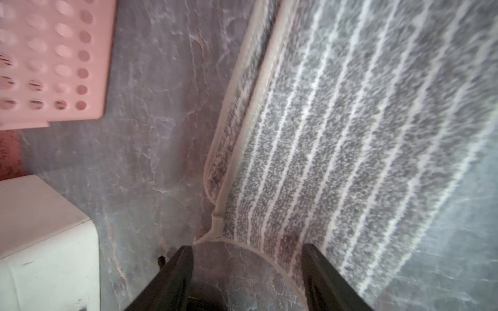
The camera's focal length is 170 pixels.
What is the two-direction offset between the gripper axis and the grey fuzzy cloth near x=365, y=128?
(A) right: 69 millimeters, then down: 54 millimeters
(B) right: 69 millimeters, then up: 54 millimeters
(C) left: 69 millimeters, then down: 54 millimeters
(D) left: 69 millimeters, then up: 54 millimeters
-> (B) right: 69 millimeters, then up: 54 millimeters
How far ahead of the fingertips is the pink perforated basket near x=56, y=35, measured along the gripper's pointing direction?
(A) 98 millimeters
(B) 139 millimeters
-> (A) 98 millimeters
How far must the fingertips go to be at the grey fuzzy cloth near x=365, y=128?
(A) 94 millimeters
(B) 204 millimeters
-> (A) 94 millimeters
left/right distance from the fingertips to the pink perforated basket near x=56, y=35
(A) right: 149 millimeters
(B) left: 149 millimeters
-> (B) left: 149 millimeters
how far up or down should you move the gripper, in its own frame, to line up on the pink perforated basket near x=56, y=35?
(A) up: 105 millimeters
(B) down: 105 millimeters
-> (A) up: 105 millimeters
